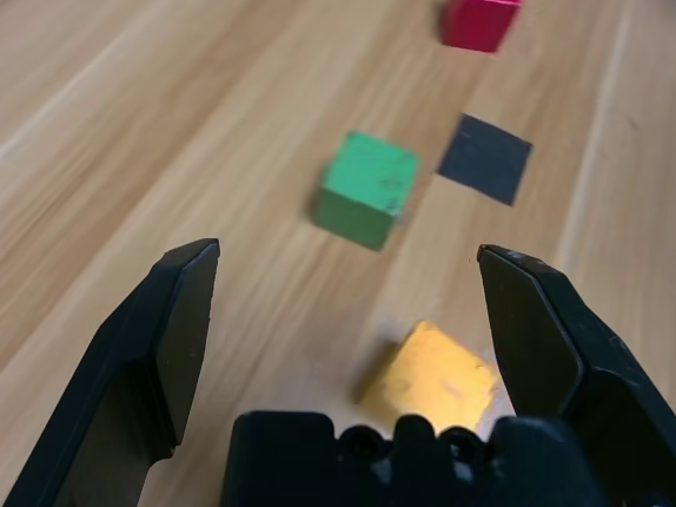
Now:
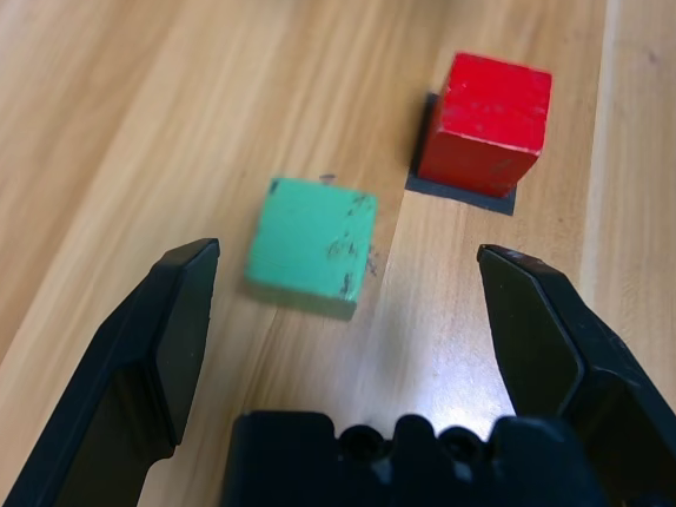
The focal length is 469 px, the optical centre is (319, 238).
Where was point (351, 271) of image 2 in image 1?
[396, 196]
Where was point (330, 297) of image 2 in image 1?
[379, 210]
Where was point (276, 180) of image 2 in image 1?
[352, 131]
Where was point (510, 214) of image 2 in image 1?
[510, 204]
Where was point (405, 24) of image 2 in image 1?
[453, 66]
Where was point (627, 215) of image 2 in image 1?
[597, 224]
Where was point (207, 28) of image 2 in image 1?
[307, 39]
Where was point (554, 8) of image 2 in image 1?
[564, 78]
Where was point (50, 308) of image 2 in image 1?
[158, 198]
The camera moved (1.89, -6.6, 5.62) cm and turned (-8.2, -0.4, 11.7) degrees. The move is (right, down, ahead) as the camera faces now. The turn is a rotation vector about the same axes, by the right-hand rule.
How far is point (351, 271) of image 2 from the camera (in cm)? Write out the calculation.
In image 1: (396, 196)
Lens distortion: small
Corrected for the turn = (396, 196) rotated by (8.2, 0.4, -11.7) degrees = (384, 112)
Disparity in y = 112 − 271 = -159 px
Pixels from centre = 112 − 238 = -126 px
Depth = (focal length × move down − pixels from centre × move ahead) / disparity = (469 × (-6.6) − (-126) × 5.62) / (-159) = (-3095.4 − (-708.12)) / (-159) = -2387.28 / (-159) = 15.0 cm
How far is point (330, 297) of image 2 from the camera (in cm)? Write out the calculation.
In image 1: (379, 210)
Lens distortion: small
Corrected for the turn = (379, 210) rotated by (8.2, 0.4, -11.7) degrees = (370, 130)
Disparity in y = 130 − 297 = -167 px
Pixels from centre = 130 − 238 = -108 px
Depth = (focal length × move down − pixels from centre × move ahead) / disparity = (469 × (-6.6) − (-108) × 5.62) / (-167) = (-3095.4 − (-606.96)) / (-167) = -2488.44 / (-167) = 14.9 cm
